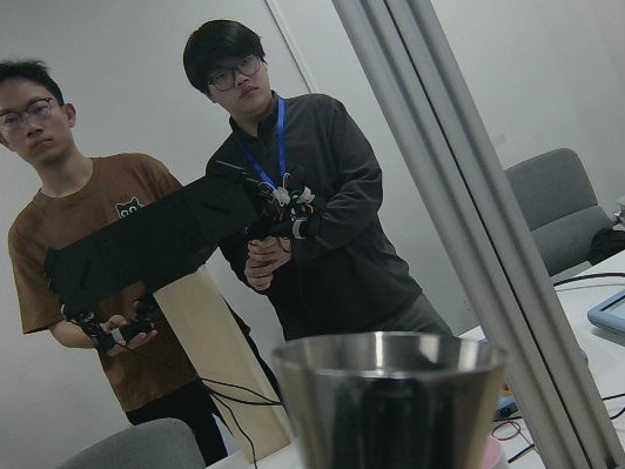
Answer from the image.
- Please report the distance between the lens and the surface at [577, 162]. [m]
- 1.95 m
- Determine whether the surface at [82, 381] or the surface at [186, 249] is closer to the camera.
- The surface at [186, 249]
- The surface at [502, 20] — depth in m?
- 2.33 m
